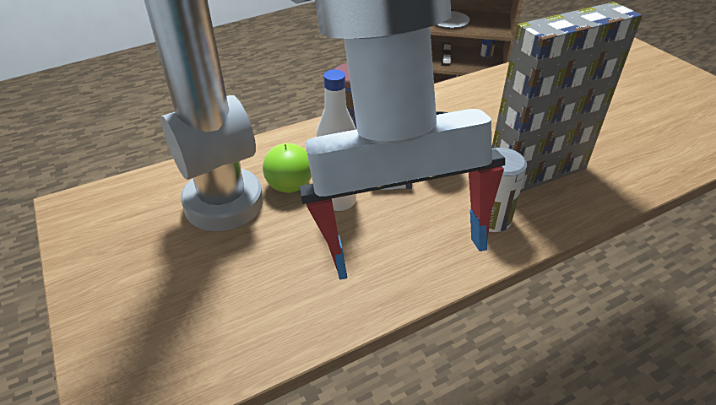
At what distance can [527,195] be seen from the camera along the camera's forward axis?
902 millimetres

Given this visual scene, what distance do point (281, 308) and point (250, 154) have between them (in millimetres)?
236

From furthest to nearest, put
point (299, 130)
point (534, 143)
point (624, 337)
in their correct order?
point (624, 337) → point (299, 130) → point (534, 143)

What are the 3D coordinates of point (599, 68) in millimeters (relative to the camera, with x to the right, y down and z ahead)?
(363, -201, 798)

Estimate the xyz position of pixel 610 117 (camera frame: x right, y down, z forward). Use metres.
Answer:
(0.513, -0.172, 1.080)

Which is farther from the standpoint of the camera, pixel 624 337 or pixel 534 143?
pixel 624 337

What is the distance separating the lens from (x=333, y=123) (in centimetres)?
77.1

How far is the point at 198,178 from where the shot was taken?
0.803m

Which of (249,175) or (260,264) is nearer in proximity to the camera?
(260,264)

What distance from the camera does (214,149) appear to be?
75.2cm

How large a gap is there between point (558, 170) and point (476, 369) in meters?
0.979

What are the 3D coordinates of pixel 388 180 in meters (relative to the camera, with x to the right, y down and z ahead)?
(0.019, -0.014, 0.331)

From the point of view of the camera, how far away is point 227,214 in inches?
32.20

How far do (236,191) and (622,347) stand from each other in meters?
1.494

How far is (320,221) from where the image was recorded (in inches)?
13.45

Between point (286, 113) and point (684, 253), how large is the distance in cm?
192.8

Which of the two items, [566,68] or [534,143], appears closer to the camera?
[566,68]

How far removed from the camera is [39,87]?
3017 mm

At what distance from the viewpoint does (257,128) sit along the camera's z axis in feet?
8.886

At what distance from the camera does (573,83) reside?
2.599 ft

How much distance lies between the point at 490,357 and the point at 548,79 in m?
1.195

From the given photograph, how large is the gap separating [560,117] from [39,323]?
181.4 cm

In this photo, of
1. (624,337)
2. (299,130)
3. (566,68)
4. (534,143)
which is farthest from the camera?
(624,337)
